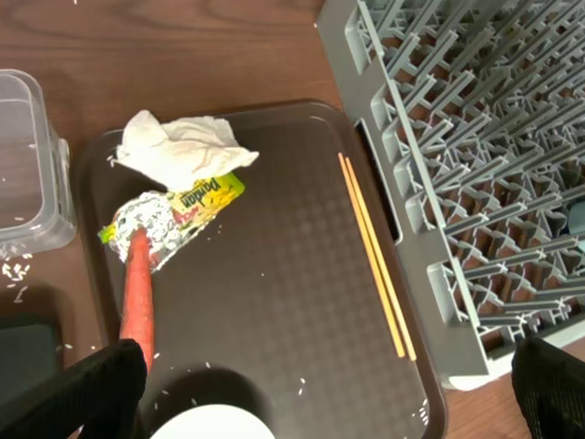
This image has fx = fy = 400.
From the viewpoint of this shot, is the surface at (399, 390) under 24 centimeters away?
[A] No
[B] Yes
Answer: A
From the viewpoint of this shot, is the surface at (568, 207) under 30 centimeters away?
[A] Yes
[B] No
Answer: B
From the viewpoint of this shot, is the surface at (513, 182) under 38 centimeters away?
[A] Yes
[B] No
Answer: B
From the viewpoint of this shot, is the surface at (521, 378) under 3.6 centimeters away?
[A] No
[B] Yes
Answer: A
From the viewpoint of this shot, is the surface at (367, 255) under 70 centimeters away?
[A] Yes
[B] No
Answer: A
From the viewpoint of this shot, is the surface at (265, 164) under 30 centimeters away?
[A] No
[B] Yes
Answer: A
